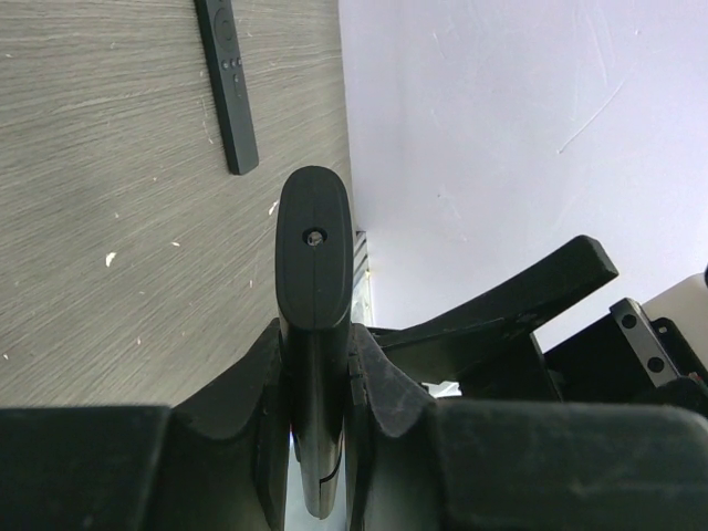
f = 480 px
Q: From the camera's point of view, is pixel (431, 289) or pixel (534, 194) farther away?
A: pixel (431, 289)
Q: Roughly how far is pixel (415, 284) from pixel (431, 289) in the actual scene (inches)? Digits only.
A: 1.2
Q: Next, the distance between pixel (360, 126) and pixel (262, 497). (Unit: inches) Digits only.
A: 28.7
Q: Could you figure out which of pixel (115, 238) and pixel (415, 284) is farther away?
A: pixel (415, 284)
